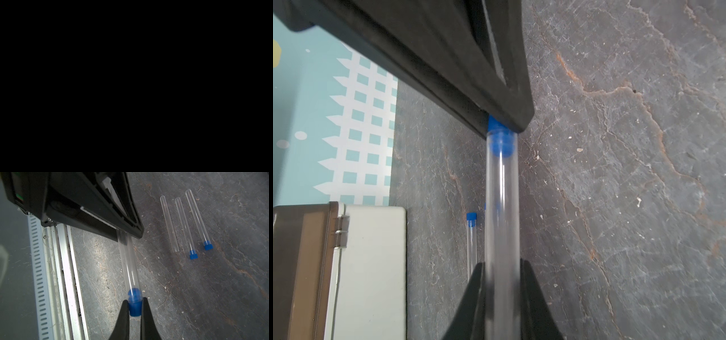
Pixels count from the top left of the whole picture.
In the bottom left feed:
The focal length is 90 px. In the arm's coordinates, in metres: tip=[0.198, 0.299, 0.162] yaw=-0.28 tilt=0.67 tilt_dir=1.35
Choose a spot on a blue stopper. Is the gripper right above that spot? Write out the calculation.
Blue stopper: at (135, 308)
Going straight down, the gripper lands at: (133, 307)
Gap right in the picture ≈ 0.002 m
Gap up in the picture ≈ 0.003 m
Picture right, in the arm's axes = (cos(yaw), sin(yaw)) = (cos(-0.28), sin(-0.28)) = (0.961, -0.276)
Picture up, in the arm's axes = (-sin(yaw), cos(yaw)) = (0.276, 0.961)
Move = gap right × picture right + gap up × picture up = 0.002 × (0.961, -0.276) + 0.003 × (0.276, 0.961) = (0.003, 0.002) m
New position = tip + move = (0.198, 0.299) + (0.003, 0.002) = (0.201, 0.301) m
Length of the move = √(0.003² + 0.002²) = 0.004 m
Lined up (within 0.02 m)? 0.004 < 0.02, so yes
